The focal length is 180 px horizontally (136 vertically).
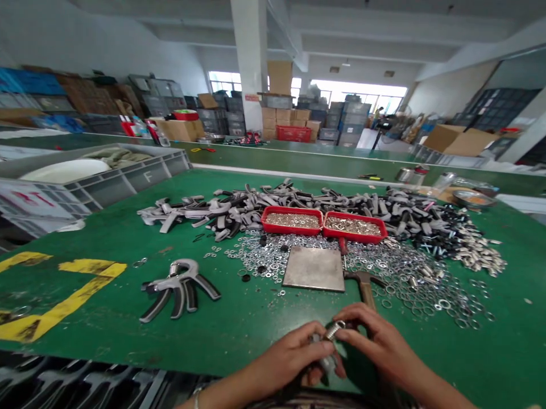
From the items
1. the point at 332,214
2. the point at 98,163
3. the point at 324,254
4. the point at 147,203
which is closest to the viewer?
the point at 324,254

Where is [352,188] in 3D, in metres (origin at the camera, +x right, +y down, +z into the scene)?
(0.468, -0.123, 0.971)

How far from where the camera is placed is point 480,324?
294 mm

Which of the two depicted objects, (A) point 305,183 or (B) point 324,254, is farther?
(A) point 305,183

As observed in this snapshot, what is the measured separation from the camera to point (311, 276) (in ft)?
1.391

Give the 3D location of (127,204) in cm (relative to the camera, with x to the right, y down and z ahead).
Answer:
(-54.1, 0.6, 78.8)

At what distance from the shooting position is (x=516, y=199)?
793 mm

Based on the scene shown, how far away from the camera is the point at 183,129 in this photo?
1729mm

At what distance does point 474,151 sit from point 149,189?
93.47 inches

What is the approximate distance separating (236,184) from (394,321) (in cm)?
89.6

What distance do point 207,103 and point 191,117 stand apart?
3.257 meters

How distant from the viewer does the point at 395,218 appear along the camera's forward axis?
2.076 feet

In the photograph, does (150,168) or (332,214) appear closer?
(332,214)

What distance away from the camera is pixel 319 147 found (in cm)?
399.2

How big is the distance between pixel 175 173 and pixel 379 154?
2.446 m

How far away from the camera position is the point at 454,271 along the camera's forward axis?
416mm

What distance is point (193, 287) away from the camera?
1.393 ft

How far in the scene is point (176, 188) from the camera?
3.060ft

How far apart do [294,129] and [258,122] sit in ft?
3.092

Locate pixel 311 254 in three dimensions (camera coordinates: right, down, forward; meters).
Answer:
(0.113, 0.195, 0.492)

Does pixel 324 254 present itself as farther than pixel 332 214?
No

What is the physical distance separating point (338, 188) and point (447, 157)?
4.197ft

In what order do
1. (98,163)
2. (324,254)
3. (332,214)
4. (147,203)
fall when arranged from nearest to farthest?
(324,254) < (332,214) < (147,203) < (98,163)
